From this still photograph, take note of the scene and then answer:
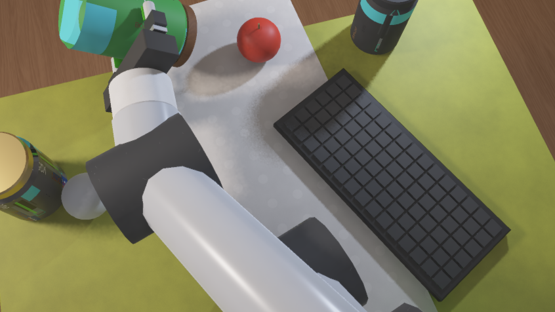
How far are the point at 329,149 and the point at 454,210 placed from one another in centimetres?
17.4

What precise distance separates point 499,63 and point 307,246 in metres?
0.45

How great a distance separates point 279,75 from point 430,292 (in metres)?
0.34

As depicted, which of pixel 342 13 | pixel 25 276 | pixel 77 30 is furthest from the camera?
pixel 342 13

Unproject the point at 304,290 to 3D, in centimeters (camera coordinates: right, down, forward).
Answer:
(1.9, 9.8, 34.6)

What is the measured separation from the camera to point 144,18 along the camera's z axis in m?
0.53

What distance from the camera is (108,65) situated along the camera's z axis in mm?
1455

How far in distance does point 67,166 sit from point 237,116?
0.755 feet

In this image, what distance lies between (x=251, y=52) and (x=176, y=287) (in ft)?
1.04

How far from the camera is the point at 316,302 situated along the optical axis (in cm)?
33.8

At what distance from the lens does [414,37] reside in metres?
0.70

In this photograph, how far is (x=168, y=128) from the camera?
18.43 inches

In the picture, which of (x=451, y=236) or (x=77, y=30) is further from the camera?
(x=451, y=236)

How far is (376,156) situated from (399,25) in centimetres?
17.3

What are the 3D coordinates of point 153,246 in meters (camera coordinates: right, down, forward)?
(-0.154, 0.112, 0.586)

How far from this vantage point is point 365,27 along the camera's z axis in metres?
0.64

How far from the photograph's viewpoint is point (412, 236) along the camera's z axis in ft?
1.92

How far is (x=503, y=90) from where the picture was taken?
26.65 inches

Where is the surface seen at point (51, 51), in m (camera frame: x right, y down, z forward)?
(-0.698, -0.323, 1.464)

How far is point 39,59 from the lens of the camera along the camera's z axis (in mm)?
1452

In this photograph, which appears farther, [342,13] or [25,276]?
[342,13]

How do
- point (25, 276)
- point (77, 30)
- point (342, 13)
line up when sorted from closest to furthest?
1. point (77, 30)
2. point (25, 276)
3. point (342, 13)
